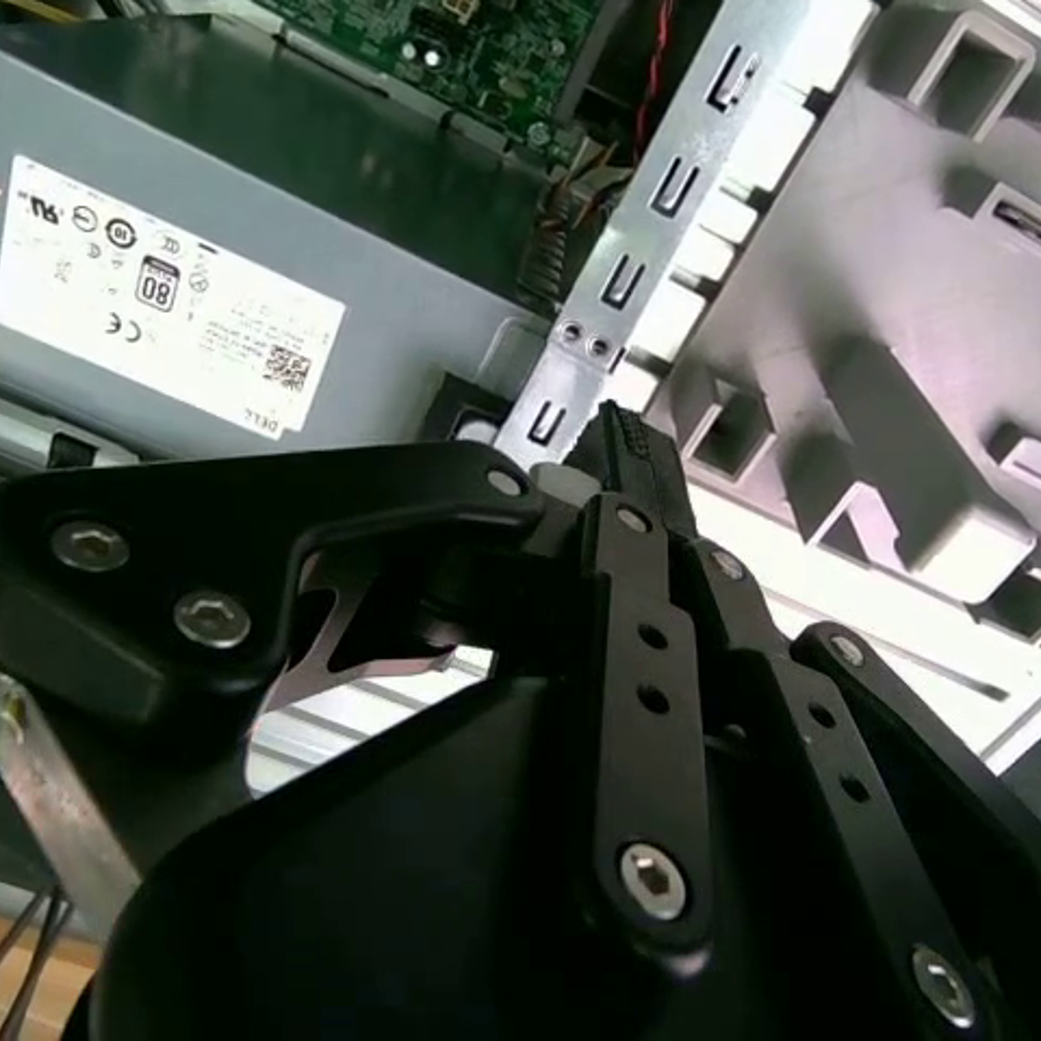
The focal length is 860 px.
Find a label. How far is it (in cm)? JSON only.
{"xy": [109, 283], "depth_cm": 20.1}
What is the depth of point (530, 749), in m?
0.081
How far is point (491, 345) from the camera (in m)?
0.205
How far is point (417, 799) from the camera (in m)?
0.070
